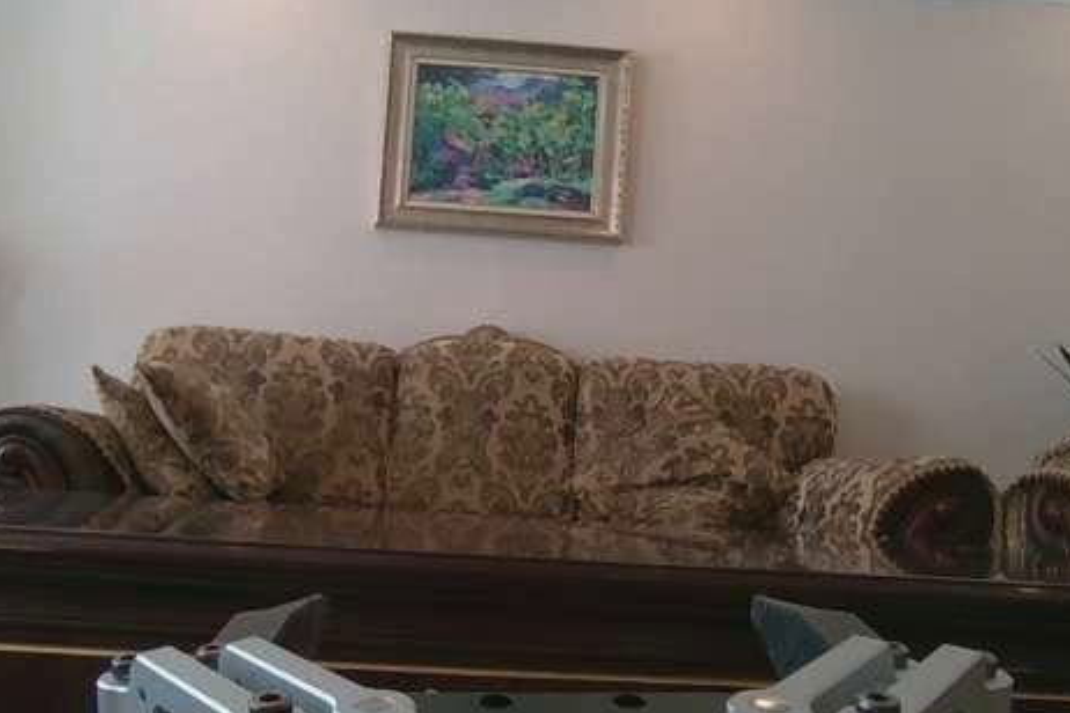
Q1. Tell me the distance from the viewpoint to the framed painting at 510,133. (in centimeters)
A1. The camera is 289.2 centimeters from the framed painting at 510,133.

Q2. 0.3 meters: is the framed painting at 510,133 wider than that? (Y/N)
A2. Y

